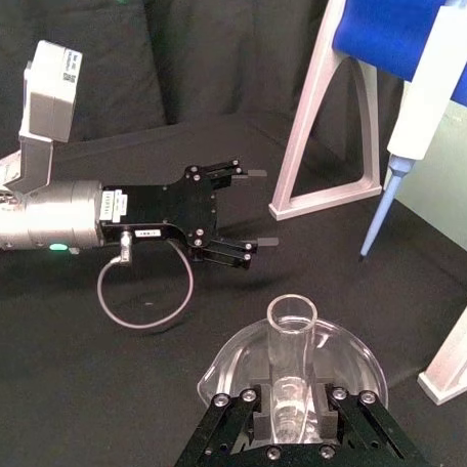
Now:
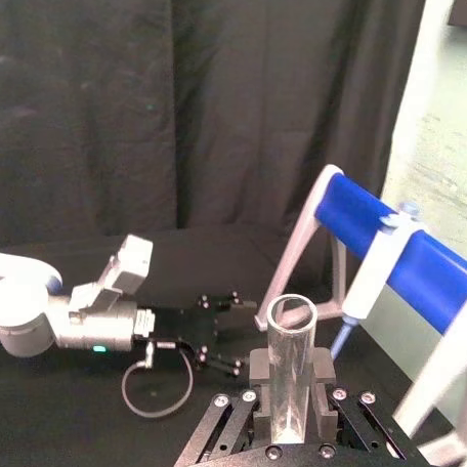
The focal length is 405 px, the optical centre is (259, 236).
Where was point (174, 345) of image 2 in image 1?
[159, 233]
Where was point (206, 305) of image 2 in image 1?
[197, 178]
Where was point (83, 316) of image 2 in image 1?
[22, 203]
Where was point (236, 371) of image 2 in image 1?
[246, 256]
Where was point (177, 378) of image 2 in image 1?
[176, 283]
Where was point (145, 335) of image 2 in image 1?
[116, 220]
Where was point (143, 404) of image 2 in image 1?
[135, 315]
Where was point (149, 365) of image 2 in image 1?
[126, 259]
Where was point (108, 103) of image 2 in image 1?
out of view
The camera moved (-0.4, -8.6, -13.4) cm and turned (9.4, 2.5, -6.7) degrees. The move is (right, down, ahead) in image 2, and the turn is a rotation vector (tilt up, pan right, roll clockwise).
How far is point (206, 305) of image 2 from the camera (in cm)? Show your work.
Same point in image 1: (197, 178)
Lens distortion: small
With the camera's turn undone = (197, 178) rotated by (-9.4, -2.5, 6.7) degrees = (183, 237)
Parallax in y = 237 − 305 = -68 px
Pixels from centre = 237 − 236 = 1 px
Depth = (focal length × move down − pixels from centre × move ahead) ÷ parallax = (405 × (-8.6) − 1 × (-13.4)) ÷ (-68) = (-3483 − (-13.4)) ÷ (-68) = -3469.6 ÷ (-68) = 51.0 cm
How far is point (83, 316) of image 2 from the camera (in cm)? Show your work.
Same point in image 1: (22, 203)
Lens distortion: small
With the camera's turn undone = (22, 203) rotated by (-9.4, -2.5, 6.7) degrees = (1, 240)
Parallax in x = 1 − 83 = -82 px
Pixels from centre = 1 − 259 = -258 px
Depth = (focal length × move right − pixels from centre × move ahead) ÷ parallax = (405 × (-0.4) − (-258) × (-13.4)) ÷ (-82) = (-162 − 3457.2) ÷ (-82) = -3619.2 ÷ (-82) = 44.1 cm
